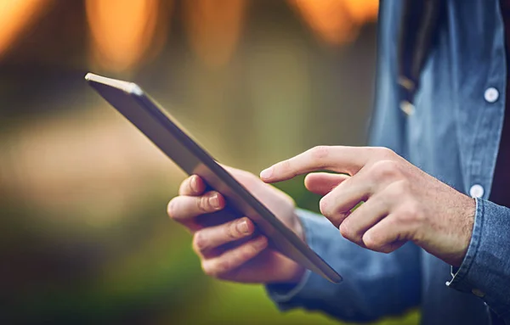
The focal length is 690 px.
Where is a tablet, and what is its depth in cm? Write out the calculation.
Location: (205, 167)
Edges: (90, 73), (337, 282)
Size in pixels = sqrt((337 - 90)^2 + (282 - 73)^2) = 324 px
Real size ≈ 22.0 cm
Depth = focal length * real size / size in pixels = 690 * 22.0 / 324 = 46.9 cm
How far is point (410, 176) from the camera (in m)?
0.43
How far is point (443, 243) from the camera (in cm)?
43.4
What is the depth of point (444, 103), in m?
0.61
